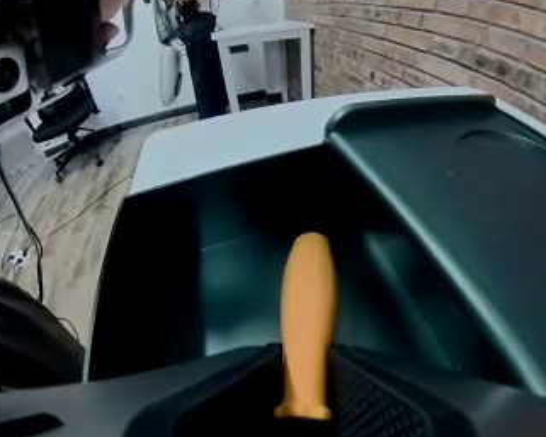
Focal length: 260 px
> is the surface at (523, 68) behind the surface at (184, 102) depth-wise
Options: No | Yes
No
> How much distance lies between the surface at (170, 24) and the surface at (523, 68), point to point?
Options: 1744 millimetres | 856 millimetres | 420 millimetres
1744 millimetres
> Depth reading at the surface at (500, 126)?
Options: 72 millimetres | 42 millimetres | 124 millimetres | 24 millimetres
124 millimetres
